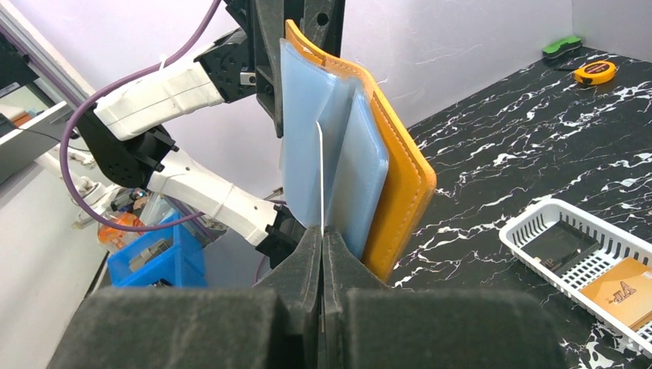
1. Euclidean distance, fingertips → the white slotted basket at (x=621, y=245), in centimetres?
Around 44.8 centimeters, I'd say.
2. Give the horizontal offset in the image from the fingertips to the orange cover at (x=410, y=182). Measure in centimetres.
3.1 centimeters right, more or less.
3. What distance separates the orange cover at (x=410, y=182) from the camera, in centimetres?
The camera is 11.5 centimeters from the orange cover at (x=410, y=182).
